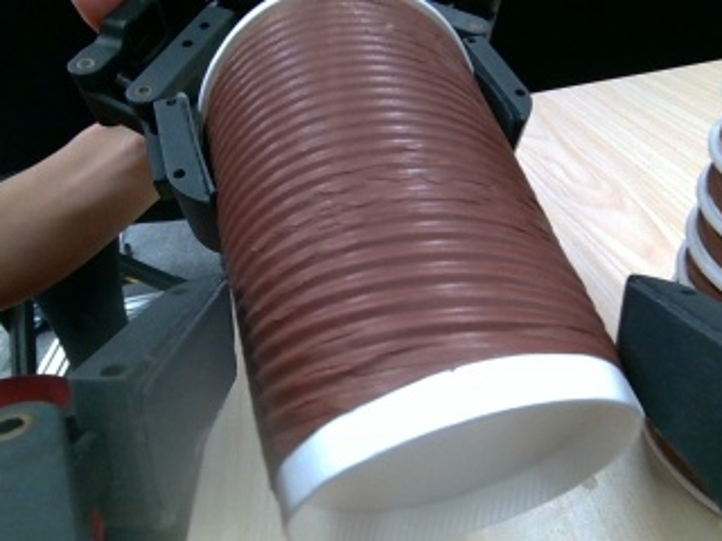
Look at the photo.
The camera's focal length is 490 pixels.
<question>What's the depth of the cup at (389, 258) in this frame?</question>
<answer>0.081 m</answer>
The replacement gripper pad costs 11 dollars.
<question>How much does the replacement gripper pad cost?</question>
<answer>The replacement gripper pad costs 11 dollars.</answer>
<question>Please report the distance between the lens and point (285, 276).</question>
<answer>0.087 m</answer>
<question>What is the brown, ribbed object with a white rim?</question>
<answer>a ribbed paper cup</answer>
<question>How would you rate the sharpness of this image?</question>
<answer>slightly soft and grainy</answer>
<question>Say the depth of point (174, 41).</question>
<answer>0.145 m</answer>
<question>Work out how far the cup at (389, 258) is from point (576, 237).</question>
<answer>0.250 m</answer>
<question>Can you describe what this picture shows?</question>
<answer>A brown ribbed cup with a white rim is held by dark gripper fingers above a light wooden table, with a person's arm at the left and another ringed object at the right edge.</answer>
